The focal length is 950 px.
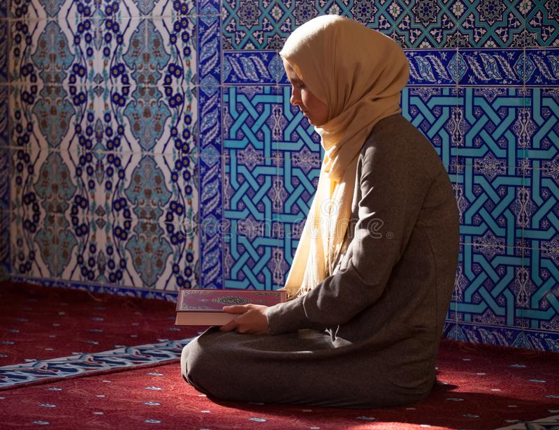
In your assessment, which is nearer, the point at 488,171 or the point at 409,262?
the point at 409,262

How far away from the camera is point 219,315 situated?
2.92 meters

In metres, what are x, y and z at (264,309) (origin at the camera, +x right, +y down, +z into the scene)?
(-0.05, 0.29, 2.90)

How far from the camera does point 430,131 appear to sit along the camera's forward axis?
3895mm

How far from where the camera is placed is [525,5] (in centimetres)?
367

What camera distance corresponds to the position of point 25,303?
15.8 ft

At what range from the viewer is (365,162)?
2.71 m

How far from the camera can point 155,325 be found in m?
4.30

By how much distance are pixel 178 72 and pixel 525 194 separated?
1784mm

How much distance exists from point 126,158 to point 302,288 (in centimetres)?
193

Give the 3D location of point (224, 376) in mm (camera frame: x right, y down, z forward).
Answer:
(-164, 485, 2840)

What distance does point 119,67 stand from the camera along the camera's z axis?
473 cm

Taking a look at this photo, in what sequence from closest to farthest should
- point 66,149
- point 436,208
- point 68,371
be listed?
point 436,208, point 68,371, point 66,149

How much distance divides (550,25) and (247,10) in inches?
54.2

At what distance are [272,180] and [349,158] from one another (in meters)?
1.46

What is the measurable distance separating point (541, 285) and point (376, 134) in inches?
53.1

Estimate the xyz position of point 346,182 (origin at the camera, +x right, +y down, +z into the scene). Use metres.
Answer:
(0.20, -0.10, 2.90)

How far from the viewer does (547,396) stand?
307 cm

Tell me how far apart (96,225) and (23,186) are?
1.78 feet

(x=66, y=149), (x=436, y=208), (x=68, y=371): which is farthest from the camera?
(x=66, y=149)

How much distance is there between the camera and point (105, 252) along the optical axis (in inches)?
193

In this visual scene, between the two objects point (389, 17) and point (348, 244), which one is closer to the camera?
point (348, 244)

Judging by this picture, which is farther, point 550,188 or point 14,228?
point 14,228
